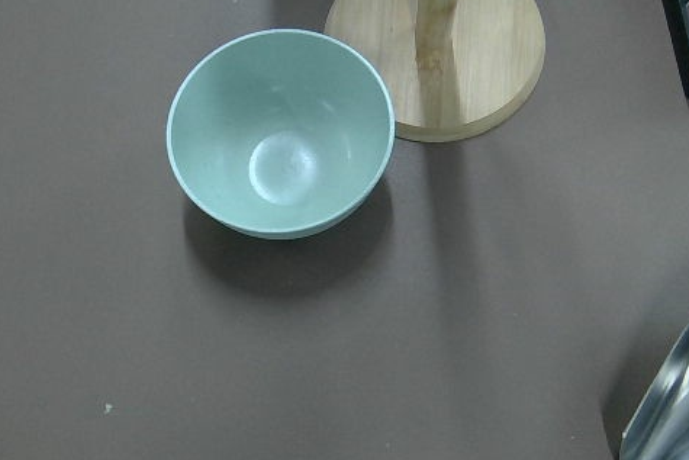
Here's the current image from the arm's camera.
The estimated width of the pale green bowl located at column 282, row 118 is 13.2 cm.
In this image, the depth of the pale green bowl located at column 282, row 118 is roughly 43.9 cm.
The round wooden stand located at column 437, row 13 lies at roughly 41.5 cm from the camera.
